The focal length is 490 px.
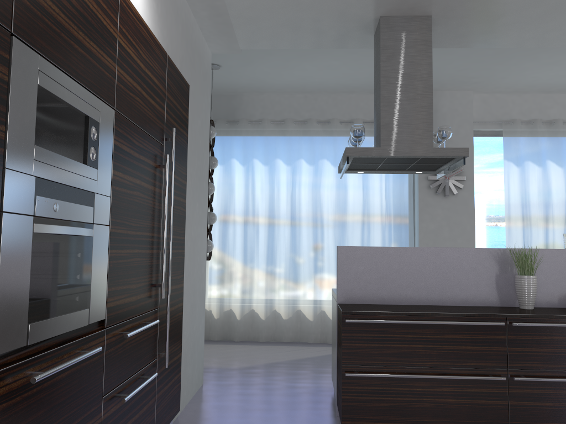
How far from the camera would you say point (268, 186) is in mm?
6851

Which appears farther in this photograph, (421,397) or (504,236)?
(504,236)

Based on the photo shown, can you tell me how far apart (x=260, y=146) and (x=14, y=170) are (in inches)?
217

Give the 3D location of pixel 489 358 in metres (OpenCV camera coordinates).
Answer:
(1.38, 0.97, 3.27)

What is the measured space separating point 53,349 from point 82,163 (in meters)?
0.71

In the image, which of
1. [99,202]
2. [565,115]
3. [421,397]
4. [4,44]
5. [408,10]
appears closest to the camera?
[4,44]

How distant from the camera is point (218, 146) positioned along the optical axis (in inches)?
273

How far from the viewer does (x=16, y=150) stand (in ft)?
4.93

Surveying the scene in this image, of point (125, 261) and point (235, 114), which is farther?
point (235, 114)

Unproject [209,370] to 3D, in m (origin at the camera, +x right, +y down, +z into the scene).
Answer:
(-0.77, 1.66, 5.11)

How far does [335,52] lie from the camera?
5.54 metres

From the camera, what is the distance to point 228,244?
270 inches

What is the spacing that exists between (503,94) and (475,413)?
16.6 feet

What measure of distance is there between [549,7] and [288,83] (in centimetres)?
338

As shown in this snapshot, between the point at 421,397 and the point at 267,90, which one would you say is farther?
the point at 267,90

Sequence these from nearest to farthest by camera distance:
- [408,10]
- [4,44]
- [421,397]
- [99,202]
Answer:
[4,44] < [99,202] < [421,397] < [408,10]

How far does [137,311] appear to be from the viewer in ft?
8.56

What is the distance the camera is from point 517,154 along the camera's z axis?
22.0 feet

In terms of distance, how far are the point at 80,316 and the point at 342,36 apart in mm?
3471

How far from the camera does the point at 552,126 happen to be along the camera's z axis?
677 centimetres

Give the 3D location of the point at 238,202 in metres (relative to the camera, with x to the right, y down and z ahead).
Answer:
(-0.63, -0.14, 6.89)

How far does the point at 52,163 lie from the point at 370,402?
254 centimetres

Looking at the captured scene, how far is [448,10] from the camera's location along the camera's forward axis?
3930 mm
